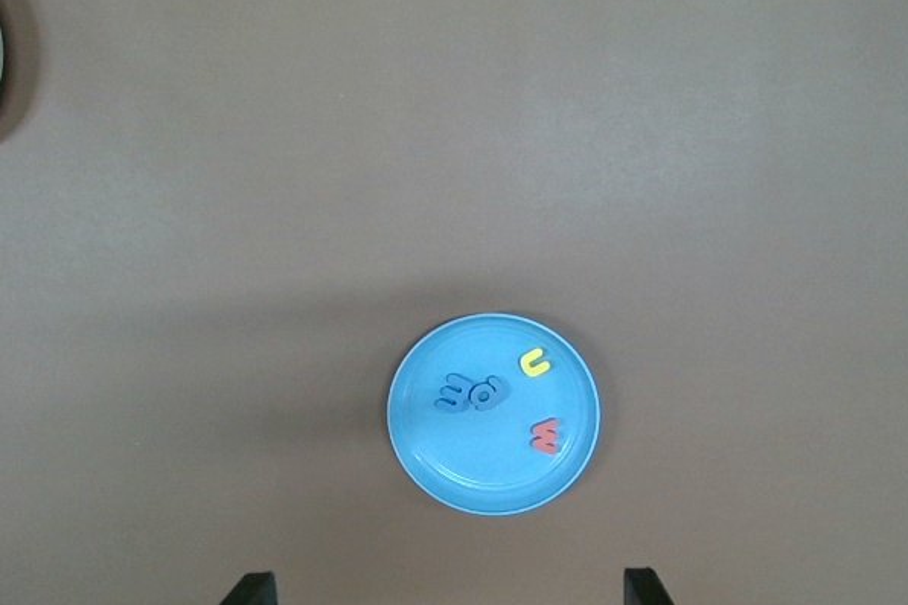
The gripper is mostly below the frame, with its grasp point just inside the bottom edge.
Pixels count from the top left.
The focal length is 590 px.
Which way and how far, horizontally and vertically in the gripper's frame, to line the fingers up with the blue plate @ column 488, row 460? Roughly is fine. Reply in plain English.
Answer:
Move 0.01m right and 0.08m down.
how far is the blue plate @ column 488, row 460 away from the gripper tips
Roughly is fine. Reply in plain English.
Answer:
Distance is 0.42m.
